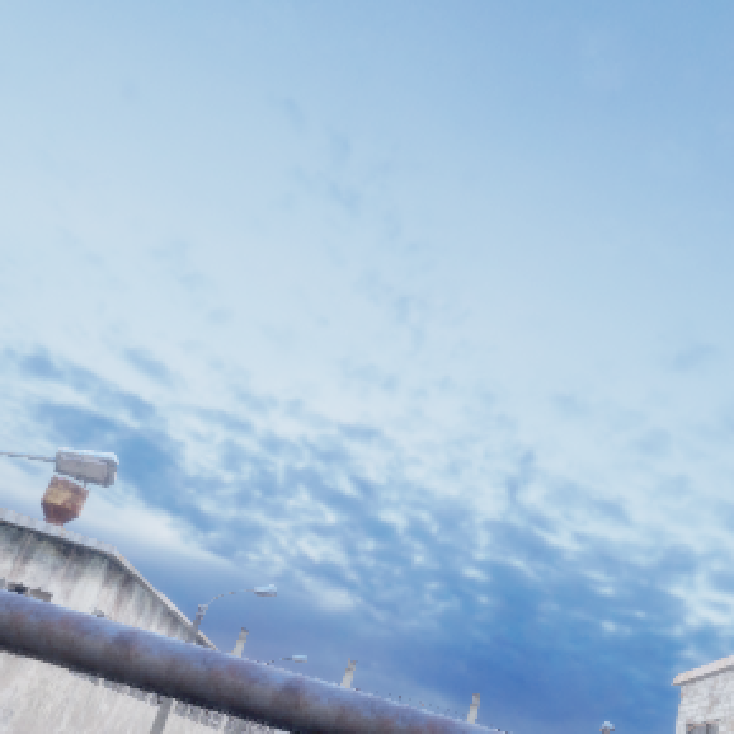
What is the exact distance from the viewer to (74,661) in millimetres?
8495

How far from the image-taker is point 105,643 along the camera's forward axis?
8466 millimetres

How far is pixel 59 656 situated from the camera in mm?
8514

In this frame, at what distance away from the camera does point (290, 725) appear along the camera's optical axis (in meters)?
8.18

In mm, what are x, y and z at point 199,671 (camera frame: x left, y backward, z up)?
(1761, -8314, -3296)

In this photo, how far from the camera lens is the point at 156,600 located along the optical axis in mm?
37890

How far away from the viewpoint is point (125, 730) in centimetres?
3781

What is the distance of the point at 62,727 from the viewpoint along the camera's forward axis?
30.3 metres

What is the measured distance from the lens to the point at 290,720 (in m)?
8.15

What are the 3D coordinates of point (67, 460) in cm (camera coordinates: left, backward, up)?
(447, -1247, -157)

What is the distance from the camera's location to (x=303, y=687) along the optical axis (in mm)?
8267

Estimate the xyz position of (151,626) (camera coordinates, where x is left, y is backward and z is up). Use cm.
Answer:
(1024, -3802, -1273)
